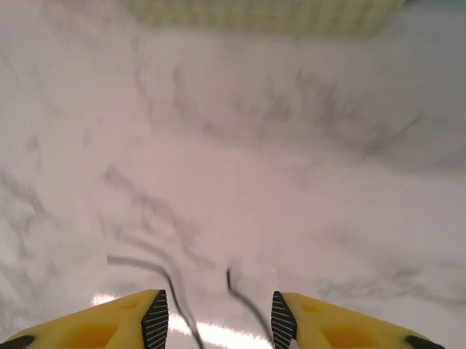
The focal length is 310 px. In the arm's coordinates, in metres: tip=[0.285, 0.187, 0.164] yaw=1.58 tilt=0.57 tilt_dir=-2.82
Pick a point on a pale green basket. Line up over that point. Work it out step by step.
Pale green basket: pixel (296, 17)
Where the gripper would land: (257, 248)
Offset right in the image ≈ 0.031 m
Offset up in the image ≈ 0.160 m
Image right, in the arm's axes = (cos(yaw), sin(yaw)) = (cos(1.58), sin(1.58)) = (-0.009, 1.000)
Image up, in the arm's axes = (-sin(yaw), cos(yaw)) = (-1.000, -0.009)
Move = offset right * image right + offset up * image up = 0.031 * (-0.009, 1.000) + 0.160 * (-1.000, -0.009) = (-0.160, 0.030) m
New position = tip + move = (0.285, 0.187) + (-0.160, 0.030) = (0.125, 0.217) m
Length of the move = sqrt((-0.160)^2 + 0.030^2) = 0.163 m
Lined up to begin with (within 0.02 m)? 0.163 >= 0.02, so no
